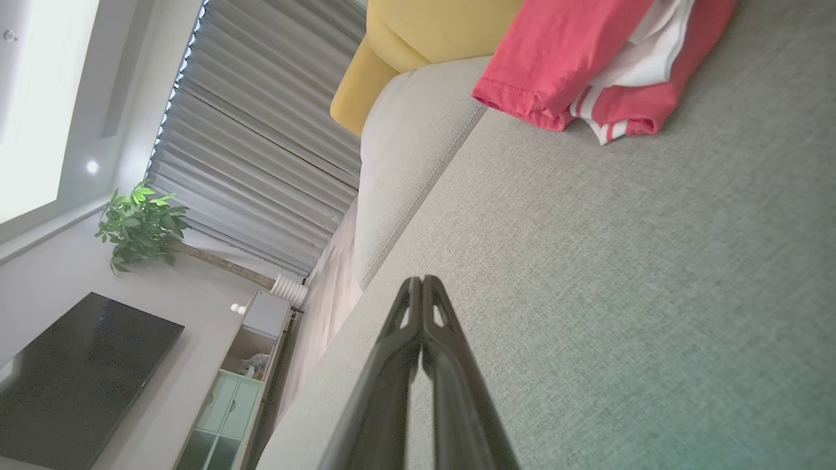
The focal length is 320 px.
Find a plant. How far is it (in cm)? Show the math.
Pixel: (140, 226)
Endpoints: (136, 186), (147, 261)
Apparent size = sqrt((147 - 136)**2 + (261 - 186)**2) = 76 px
Physical size ~ 71.4 cm
Distance from the camera = focal length * physical size / apparent size = 320 * 71.4 / 76 = 300.6 cm
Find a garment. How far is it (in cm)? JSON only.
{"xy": [587, 59], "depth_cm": 16.5}
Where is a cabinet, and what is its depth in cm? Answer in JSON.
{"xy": [236, 392], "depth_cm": 216.7}
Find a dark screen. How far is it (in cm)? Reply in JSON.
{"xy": [72, 373], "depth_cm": 188.2}
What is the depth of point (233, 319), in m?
3.042
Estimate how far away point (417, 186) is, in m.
0.602
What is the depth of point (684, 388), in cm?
10.9
